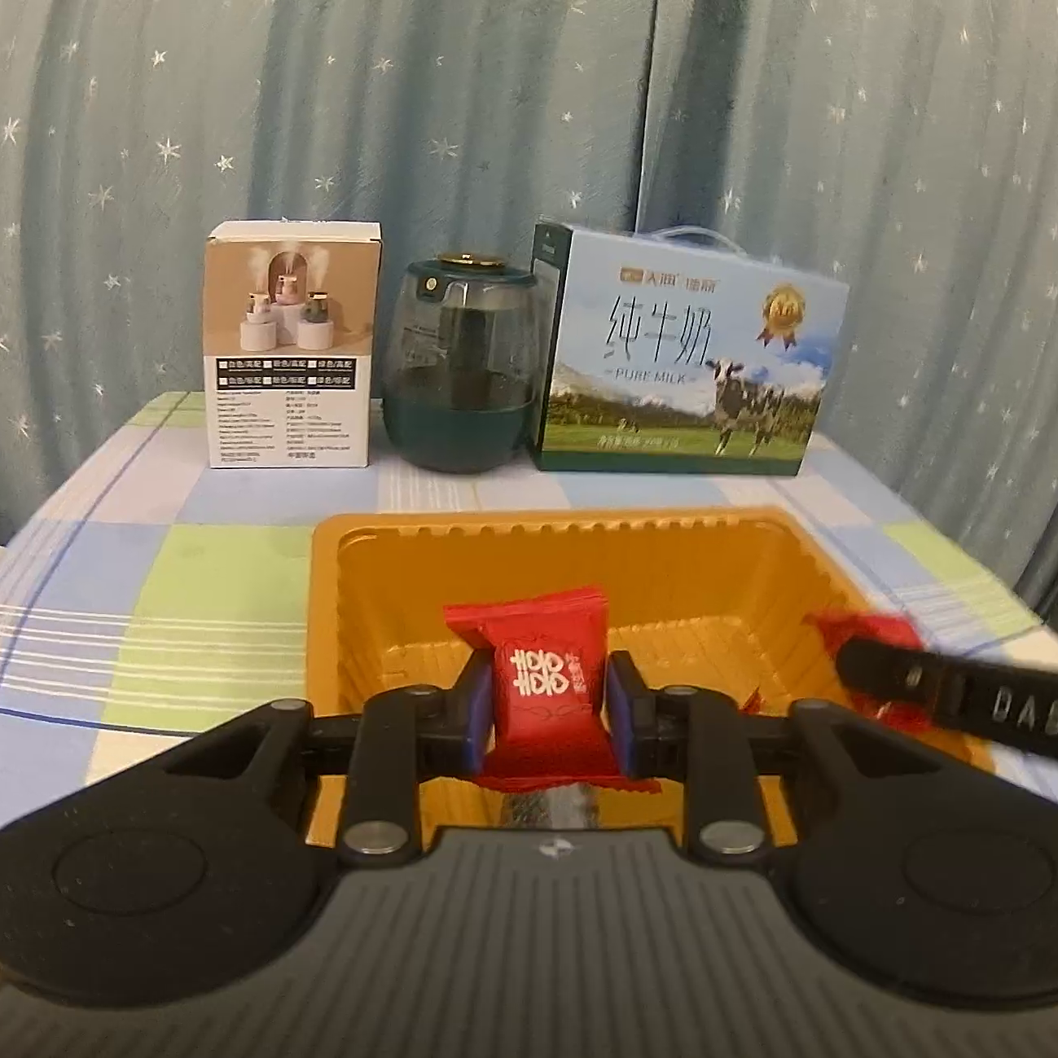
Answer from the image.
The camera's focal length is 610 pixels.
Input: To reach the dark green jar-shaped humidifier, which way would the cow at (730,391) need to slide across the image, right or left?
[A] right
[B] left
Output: B
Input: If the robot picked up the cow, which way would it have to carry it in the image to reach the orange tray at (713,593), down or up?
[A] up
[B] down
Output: B
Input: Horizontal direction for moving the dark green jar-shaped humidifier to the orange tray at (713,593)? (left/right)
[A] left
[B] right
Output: B
